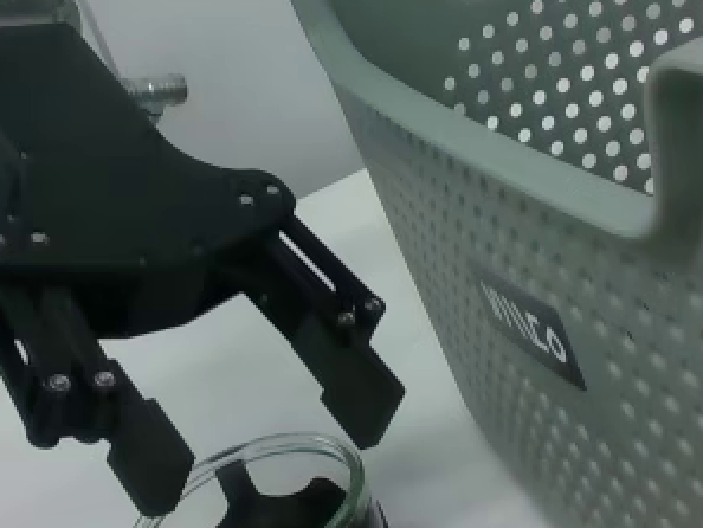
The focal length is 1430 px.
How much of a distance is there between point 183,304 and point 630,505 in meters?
0.120

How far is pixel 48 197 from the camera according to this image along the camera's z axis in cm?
35.6

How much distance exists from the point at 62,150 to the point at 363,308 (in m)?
0.089

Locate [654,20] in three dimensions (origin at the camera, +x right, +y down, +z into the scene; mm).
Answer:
(108, -87, 518)

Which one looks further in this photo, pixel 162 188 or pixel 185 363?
pixel 185 363

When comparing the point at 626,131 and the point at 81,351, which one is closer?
the point at 81,351

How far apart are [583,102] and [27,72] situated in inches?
8.44

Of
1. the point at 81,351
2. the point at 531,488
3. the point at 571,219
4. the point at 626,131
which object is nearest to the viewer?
the point at 571,219

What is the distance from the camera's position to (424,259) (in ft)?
1.413

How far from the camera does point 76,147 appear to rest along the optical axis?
37.2 centimetres

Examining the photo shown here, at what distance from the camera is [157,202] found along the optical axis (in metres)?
0.367

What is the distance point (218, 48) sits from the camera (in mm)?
757

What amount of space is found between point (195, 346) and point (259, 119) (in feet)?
0.571

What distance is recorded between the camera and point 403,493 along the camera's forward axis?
1.618ft

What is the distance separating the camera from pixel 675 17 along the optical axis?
51.9 centimetres

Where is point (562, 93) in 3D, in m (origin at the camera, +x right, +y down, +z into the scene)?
(0.075, -0.061, 0.516)

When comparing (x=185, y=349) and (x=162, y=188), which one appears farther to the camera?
(x=185, y=349)

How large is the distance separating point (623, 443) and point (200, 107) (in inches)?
18.99

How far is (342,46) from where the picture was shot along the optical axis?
1.281ft

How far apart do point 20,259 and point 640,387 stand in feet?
0.477

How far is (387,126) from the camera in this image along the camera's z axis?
0.398 meters

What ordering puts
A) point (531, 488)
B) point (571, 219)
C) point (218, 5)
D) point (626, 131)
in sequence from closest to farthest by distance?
point (571, 219)
point (531, 488)
point (626, 131)
point (218, 5)

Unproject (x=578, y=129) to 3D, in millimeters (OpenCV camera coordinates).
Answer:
(82, -49, 523)
